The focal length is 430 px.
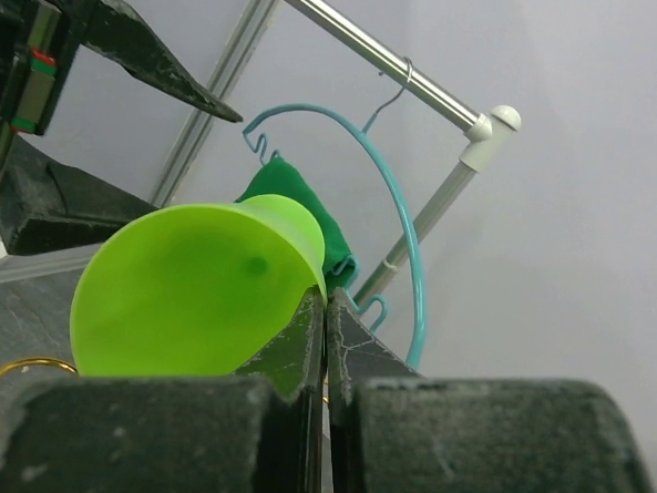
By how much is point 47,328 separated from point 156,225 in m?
0.585

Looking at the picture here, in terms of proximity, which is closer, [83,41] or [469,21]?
[83,41]

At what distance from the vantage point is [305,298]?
130mm

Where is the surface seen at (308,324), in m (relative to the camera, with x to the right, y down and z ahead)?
(-0.005, 0.019, 0.106)

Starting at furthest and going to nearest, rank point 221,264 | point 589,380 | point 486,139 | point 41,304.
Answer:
point 41,304 → point 589,380 → point 486,139 → point 221,264

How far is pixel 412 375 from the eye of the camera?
0.076m

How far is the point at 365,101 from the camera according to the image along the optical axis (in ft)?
2.221

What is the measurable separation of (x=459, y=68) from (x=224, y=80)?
0.404 metres

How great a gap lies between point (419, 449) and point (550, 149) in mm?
619

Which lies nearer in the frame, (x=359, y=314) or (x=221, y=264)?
(x=221, y=264)

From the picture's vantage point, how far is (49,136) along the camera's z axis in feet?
2.008

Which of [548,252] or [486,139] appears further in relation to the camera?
[548,252]

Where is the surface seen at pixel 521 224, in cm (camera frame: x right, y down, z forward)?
(26.2, -3.0, 58.5)

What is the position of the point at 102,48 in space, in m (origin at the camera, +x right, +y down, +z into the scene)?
(-0.088, -0.077, 0.167)

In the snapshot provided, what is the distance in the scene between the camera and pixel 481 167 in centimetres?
41.1

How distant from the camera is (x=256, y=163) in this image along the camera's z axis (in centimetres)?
77.8

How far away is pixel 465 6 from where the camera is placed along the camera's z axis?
596mm

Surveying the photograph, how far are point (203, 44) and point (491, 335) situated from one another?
0.642 m

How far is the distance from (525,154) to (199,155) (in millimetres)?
576

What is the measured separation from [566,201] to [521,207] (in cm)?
5.5

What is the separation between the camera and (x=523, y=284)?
0.592 metres

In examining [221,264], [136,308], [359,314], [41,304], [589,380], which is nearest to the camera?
[136,308]

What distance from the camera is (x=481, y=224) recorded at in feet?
1.994
